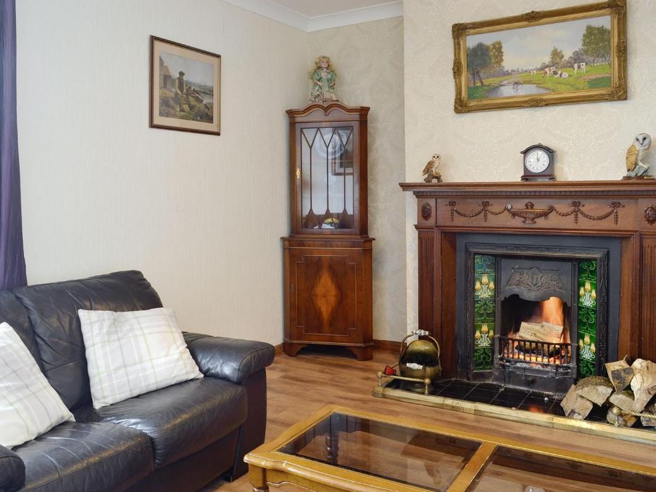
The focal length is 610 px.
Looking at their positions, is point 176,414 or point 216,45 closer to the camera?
point 176,414

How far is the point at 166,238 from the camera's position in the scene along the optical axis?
3.80 metres

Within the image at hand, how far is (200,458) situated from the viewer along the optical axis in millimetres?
2585

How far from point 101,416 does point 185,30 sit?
8.32 ft

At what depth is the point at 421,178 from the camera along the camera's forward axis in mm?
4173

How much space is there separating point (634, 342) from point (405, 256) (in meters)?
1.84

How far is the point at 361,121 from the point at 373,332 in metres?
1.73

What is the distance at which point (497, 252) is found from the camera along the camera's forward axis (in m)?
3.96

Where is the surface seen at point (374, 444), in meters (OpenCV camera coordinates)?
(0.17, 0.75, 2.28)

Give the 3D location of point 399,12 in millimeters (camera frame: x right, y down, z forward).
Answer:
(555, -1807, 4694)

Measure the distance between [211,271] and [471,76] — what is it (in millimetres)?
2169

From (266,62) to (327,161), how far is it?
0.89 m

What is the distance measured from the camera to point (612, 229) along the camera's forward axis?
3506mm

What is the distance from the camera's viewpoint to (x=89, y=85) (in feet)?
10.9

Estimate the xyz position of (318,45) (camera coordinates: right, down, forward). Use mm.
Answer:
(-81, -1681, 5101)

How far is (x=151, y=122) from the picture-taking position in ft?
12.0

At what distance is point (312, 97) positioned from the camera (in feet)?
15.9

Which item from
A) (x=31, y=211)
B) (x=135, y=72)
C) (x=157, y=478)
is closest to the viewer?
(x=157, y=478)

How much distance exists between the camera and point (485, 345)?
162 inches

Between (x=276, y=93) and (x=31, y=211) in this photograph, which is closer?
(x=31, y=211)

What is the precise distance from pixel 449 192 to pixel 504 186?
0.37 metres

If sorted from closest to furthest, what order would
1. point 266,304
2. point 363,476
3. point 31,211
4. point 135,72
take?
point 363,476, point 31,211, point 135,72, point 266,304
